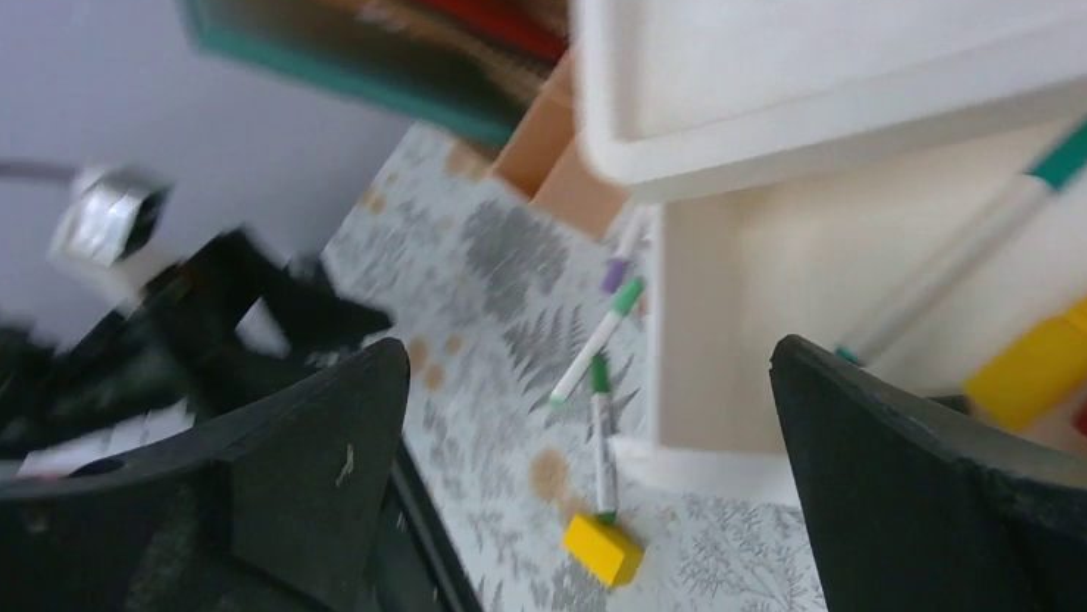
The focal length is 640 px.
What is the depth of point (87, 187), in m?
0.32
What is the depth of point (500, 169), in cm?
51.9
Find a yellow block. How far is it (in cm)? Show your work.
Location: (606, 552)
Endpoints: (571, 523), (634, 574)
Size in pixels = sqrt((634 - 571)^2 + (574 - 523)^2) = 81 px
Actual size ≈ 5.5 cm
Depth = focal length * actual size / size in pixels = 640 * 5.5 / 81 = 43.5 cm
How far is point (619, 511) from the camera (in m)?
0.46
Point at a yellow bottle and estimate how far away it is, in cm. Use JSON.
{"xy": [1056, 356], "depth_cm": 19.3}
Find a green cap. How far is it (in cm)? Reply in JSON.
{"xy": [624, 302], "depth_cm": 51.1}
